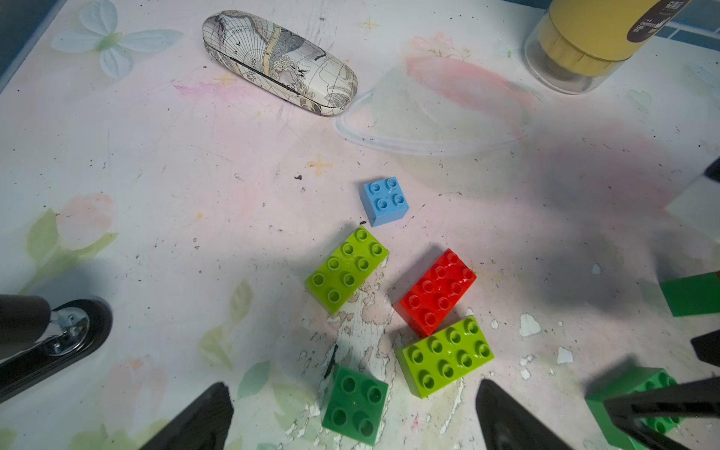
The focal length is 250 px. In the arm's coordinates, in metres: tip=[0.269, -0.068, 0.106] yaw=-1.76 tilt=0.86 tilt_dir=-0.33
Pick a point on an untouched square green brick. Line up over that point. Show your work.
Untouched square green brick: at (356, 405)
Spot straight below the gripper: (331, 367)
Offset right in the image ≈ 0.012 m
Offset up in the image ≈ -0.017 m
Image right, in the arm's axes = (cos(yaw), sin(yaw)) = (cos(-1.76), sin(-1.76)) = (-0.188, -0.982)
Image up, in the arm's axes = (-sin(yaw), cos(yaw)) = (0.982, -0.188)
Move = offset right × image right + offset up × image up = 0.012 × (-0.188, -0.982) + (-0.017) × (0.982, -0.188) = (-0.019, -0.009) m
New position = tip + move = (0.269, -0.068) + (-0.019, -0.009) = (0.250, -0.077) m
Length of the move = √((-0.019)² + (-0.009)²) = 0.021 m
Lined up before moving (within 0.02 m)? 0.021 ≥ 0.02, so no
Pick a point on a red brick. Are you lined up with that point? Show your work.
Red brick: at (436, 291)
Spot straight below the gripper: (331, 367)
Offset right in the image ≈ 0.079 m
Offset up in the image ≈ 0.050 m
Image right, in the arm's axes = (cos(yaw), sin(yaw)) = (cos(-1.76), sin(-1.76)) = (-0.188, -0.982)
Image up, in the arm's axes = (-sin(yaw), cos(yaw)) = (0.982, -0.188)
Move = offset right × image right + offset up × image up = 0.079 × (-0.188, -0.982) + 0.050 × (0.982, -0.188) = (0.034, -0.087) m
New position = tip + move = (0.269, -0.068) + (0.034, -0.087) = (0.303, -0.155) m
Length of the move = √(0.034² + (-0.087)²) = 0.093 m
Lined up (within 0.02 m)? 0.093 ≥ 0.02, so no
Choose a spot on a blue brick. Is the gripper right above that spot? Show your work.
Blue brick: at (384, 201)
Spot straight below the gripper: (331, 367)
Offset right in the image ≈ 0.040 m
Offset up in the image ≈ 0.121 m
Image right, in the arm's axes = (cos(yaw), sin(yaw)) = (cos(-1.76), sin(-1.76)) = (-0.188, -0.982)
Image up, in the arm's axes = (-sin(yaw), cos(yaw)) = (0.982, -0.188)
Move = offset right × image right + offset up × image up = 0.040 × (-0.188, -0.982) + 0.121 × (0.982, -0.188) = (0.111, -0.062) m
New position = tip + move = (0.269, -0.068) + (0.111, -0.062) = (0.380, -0.130) m
Length of the move = √(0.111² + (-0.062)²) = 0.127 m
Lined up (within 0.02 m)? 0.127 ≥ 0.02, so no
